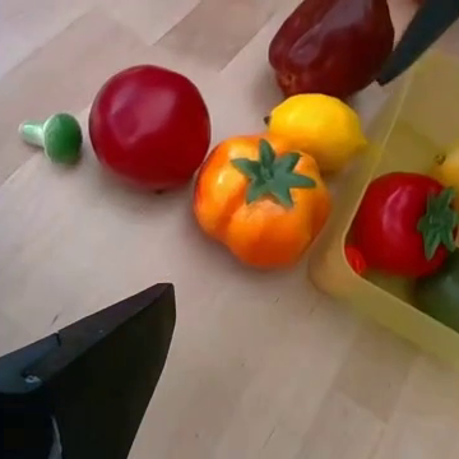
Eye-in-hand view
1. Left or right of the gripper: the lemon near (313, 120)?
right
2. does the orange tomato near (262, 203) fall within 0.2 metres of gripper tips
yes
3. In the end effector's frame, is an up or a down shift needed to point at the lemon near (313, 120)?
up
